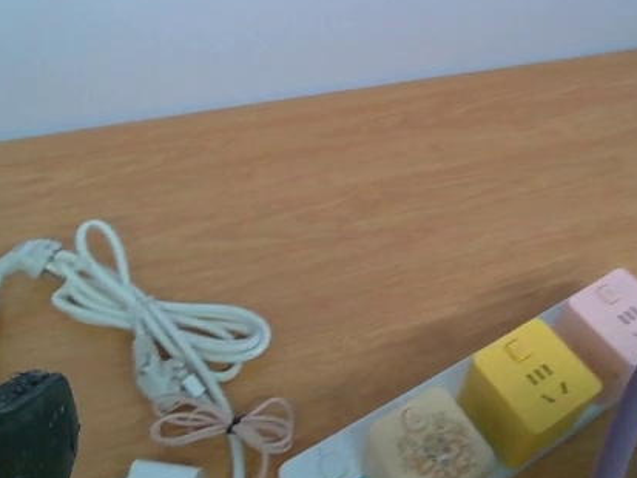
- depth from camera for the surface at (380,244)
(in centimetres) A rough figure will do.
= 54
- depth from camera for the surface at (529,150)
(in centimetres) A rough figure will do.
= 63
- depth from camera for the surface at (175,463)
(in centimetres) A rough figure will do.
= 42
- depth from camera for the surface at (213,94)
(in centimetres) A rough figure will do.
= 65
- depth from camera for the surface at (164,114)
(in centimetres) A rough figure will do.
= 65
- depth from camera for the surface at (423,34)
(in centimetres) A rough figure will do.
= 67
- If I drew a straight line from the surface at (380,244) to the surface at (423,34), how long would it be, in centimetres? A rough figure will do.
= 27
